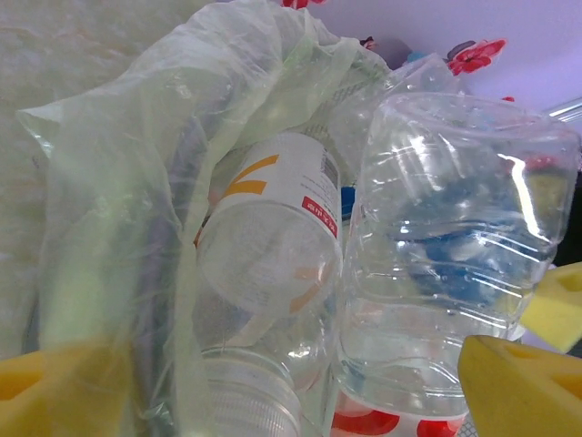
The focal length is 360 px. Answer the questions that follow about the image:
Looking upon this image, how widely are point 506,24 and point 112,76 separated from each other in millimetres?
616

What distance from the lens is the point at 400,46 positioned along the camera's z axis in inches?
25.02

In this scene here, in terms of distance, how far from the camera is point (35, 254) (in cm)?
29.9

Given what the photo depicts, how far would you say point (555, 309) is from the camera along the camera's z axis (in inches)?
6.30

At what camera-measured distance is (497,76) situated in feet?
2.298

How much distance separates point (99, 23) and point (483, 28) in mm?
586

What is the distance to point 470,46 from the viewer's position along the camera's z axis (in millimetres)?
635

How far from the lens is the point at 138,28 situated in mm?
426

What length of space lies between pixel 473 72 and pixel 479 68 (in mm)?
12

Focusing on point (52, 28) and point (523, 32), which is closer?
point (52, 28)

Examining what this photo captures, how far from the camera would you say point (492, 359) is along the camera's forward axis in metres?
0.078

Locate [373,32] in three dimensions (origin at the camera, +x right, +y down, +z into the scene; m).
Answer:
(0.141, -0.318, 0.607)

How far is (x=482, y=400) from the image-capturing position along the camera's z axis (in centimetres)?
8.2

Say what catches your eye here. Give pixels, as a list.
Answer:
- clear bag (118, 182)
- orange-labelled bottle (273, 209)
- clear bottle (446, 237)

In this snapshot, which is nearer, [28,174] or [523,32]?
[28,174]

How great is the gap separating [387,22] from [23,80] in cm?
52.4

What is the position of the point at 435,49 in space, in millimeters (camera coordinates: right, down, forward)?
(261, -305, 642)

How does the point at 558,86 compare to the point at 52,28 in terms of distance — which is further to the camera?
the point at 558,86
